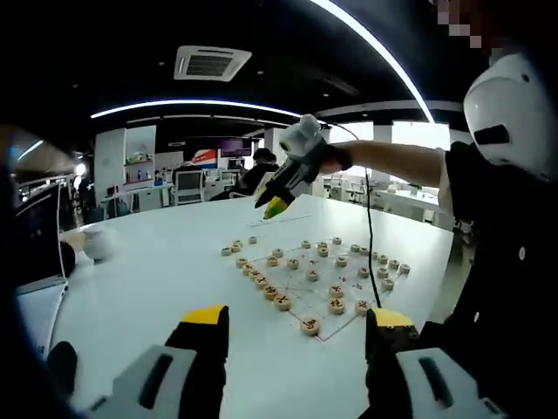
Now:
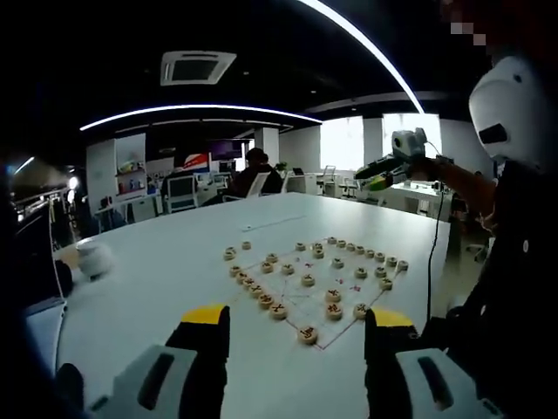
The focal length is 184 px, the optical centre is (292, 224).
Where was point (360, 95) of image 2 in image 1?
[372, 101]
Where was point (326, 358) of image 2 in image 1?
[328, 350]
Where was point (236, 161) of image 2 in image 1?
[245, 159]
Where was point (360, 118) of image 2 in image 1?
[371, 124]
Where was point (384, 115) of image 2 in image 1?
[395, 123]
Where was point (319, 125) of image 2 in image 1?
[329, 129]
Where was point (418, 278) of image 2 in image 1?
[419, 282]
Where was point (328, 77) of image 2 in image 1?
[341, 81]
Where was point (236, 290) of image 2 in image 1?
[242, 280]
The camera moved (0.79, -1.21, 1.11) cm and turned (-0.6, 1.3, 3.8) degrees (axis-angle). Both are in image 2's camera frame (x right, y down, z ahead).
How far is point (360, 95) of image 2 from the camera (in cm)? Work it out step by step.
Same point in image 1: (372, 101)
Lens distortion: too large to triangulate
Depth ≈ 319.9 cm
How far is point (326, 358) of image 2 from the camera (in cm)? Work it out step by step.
Same point in image 1: (328, 350)
Lens distortion: too large to triangulate
Depth ≈ 17.8 cm
